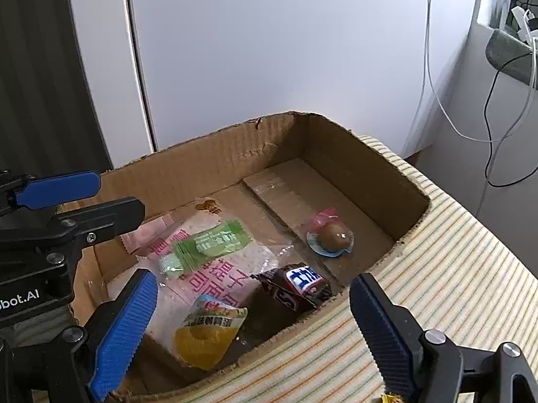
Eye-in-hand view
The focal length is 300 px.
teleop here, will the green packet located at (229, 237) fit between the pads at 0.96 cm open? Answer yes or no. no
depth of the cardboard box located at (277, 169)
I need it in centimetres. That's 31.6 cm.
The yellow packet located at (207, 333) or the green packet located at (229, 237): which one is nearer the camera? I'd say the yellow packet.
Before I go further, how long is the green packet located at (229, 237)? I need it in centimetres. It comes to about 6.0 cm.
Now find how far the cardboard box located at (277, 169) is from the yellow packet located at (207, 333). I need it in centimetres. They're about 20.8 cm apart.
